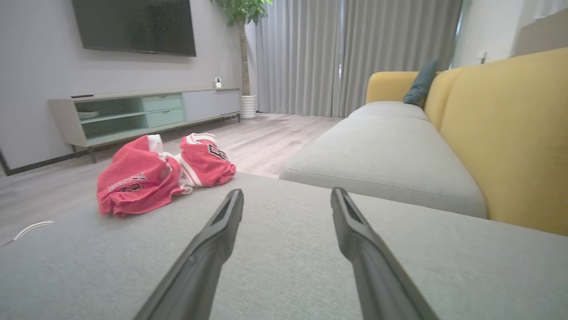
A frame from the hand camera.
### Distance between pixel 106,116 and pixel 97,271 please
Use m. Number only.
2.13

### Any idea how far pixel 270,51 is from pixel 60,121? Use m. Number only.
3.21

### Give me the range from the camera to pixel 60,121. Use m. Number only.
1.67

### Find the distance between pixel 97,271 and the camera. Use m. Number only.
0.26

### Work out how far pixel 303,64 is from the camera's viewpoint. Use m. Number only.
3.68

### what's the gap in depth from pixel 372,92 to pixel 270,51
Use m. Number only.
1.23

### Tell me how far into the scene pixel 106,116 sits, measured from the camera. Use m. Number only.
1.83

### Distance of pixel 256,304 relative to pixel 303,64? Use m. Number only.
4.04

